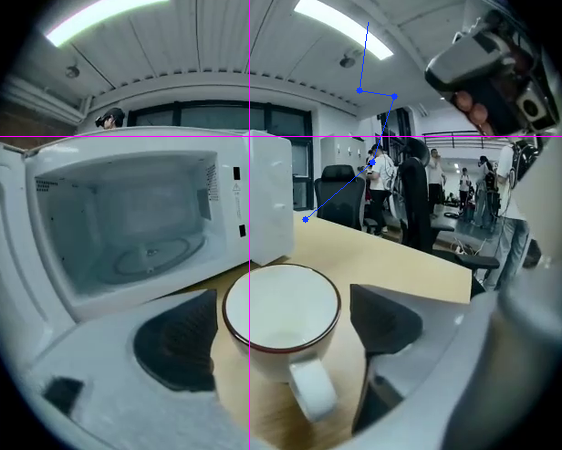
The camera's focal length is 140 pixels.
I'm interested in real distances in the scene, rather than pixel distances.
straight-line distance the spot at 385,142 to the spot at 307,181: 131.7 in
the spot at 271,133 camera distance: 92.5 in
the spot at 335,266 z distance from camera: 10.4 in
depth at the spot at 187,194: 13.6 in
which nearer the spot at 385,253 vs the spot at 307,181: the spot at 385,253
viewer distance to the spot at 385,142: 134.2 in
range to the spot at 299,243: 15.2 in
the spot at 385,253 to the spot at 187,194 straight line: 21.8 in
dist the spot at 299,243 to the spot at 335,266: 5.4 in
